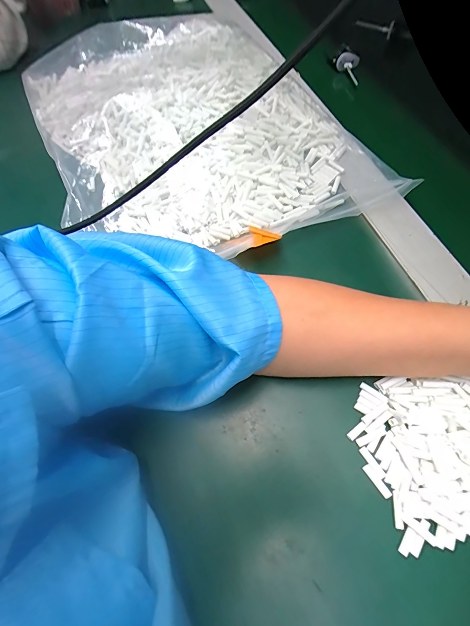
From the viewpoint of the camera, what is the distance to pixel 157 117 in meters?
0.37

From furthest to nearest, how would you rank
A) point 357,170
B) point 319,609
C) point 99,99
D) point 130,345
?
point 99,99, point 357,170, point 319,609, point 130,345

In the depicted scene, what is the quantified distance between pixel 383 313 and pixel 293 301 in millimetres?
61

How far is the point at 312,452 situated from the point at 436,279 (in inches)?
7.65

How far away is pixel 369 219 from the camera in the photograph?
309mm

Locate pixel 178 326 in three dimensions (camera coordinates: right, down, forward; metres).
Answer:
(-0.034, 0.008, 0.185)

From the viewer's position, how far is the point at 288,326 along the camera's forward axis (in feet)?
0.69

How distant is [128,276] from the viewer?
0.561ft

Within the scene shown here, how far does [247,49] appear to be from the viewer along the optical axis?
431mm

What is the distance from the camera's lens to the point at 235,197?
332 mm

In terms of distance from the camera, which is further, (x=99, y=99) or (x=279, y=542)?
(x=99, y=99)

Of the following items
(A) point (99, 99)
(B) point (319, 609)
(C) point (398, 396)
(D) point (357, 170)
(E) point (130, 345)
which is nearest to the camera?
(E) point (130, 345)

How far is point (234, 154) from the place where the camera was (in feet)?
1.15

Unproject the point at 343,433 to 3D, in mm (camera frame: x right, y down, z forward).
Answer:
(83, 92, 235)

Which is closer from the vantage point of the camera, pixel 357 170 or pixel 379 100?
pixel 357 170

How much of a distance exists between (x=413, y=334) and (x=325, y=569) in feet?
0.54

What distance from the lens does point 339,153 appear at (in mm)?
367

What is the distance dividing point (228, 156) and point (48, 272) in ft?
0.88

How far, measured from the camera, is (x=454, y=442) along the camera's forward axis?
21.5cm

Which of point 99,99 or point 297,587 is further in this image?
point 99,99

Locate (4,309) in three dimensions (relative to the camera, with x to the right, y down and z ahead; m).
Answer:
(-0.087, -0.002, 0.117)

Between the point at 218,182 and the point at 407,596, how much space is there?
37.0cm

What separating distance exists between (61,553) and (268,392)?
15.9 cm
